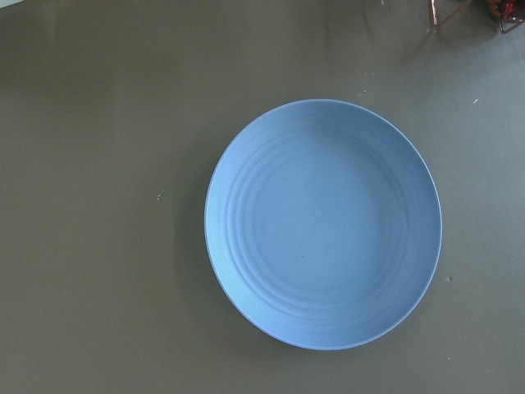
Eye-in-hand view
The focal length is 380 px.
The plate is roughly 22.6 centimetres across.
Looking through the camera, the plate is about 36.9 centimetres away.
